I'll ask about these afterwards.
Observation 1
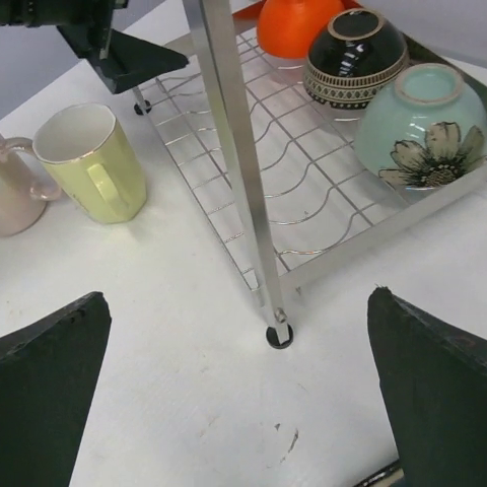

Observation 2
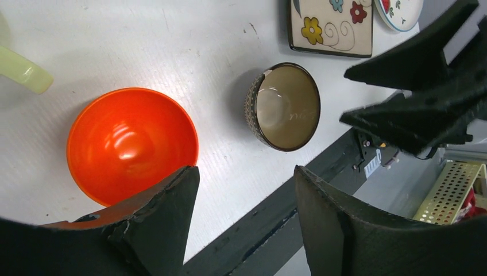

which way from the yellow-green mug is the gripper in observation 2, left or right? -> right
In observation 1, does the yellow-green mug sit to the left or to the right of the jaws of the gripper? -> left
